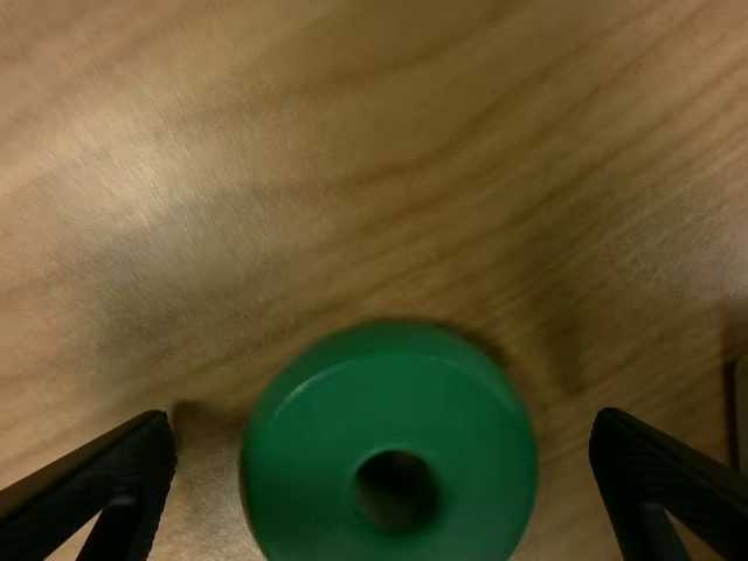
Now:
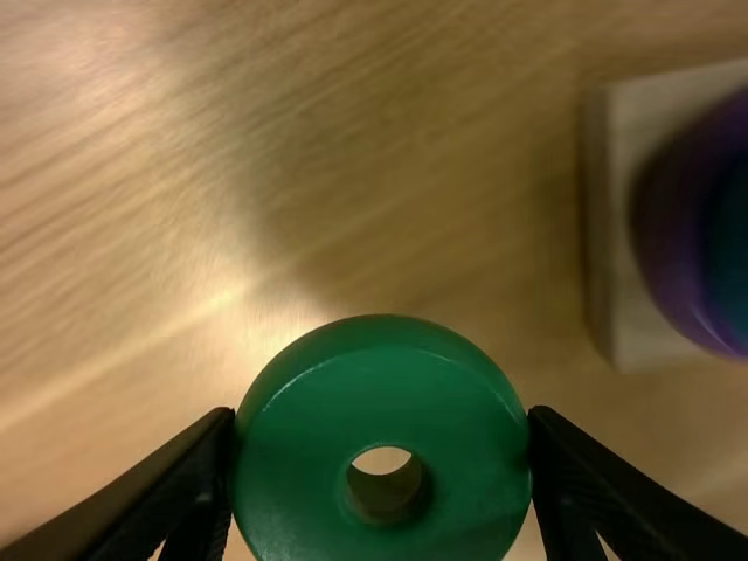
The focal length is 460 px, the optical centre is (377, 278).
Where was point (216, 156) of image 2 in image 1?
hidden
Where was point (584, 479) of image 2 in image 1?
on the gripper
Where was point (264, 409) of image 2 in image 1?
on the gripper
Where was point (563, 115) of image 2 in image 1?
[706, 378]
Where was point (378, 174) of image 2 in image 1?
hidden
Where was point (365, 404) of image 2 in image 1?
moved
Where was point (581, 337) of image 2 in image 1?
out of view
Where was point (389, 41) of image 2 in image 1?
[491, 300]
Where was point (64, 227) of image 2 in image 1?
hidden
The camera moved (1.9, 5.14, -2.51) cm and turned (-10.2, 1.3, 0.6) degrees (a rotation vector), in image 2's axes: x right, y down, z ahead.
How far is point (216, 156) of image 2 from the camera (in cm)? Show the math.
Match in image 1: hidden, so can't triangulate
Depth by eye ≈ 12.9 cm
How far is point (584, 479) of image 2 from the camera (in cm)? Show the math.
Match in image 1: it moves with the camera, so can't triangulate
Depth by eye ≈ 6.2 cm
